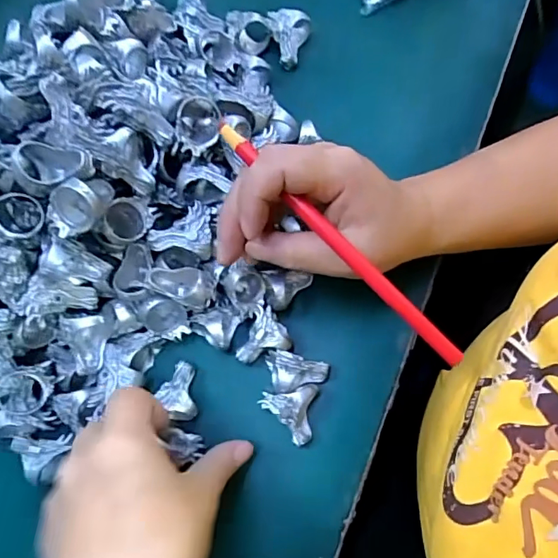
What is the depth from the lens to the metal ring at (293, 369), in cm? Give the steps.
Opposite edges: (268, 367), (329, 367)
Physical size across the line of sight ≈ 3.9 cm
Apparent size = 329 - 268 = 61 px
Focal length ≈ 480 px
Distance = focal length × physical size / apparent size = 480 × 3.9 / 61 = 30.7 cm
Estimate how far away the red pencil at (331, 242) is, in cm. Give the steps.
Opposite edges: (219, 126), (458, 364)
Physical size across the line of sight ≈ 17.2 cm
Apparent size = √((458 - 219)² + (364 - 126)²) = 337 px
Distance = focal length × physical size / apparent size = 480 × 17.2 / 337 = 24.5 cm
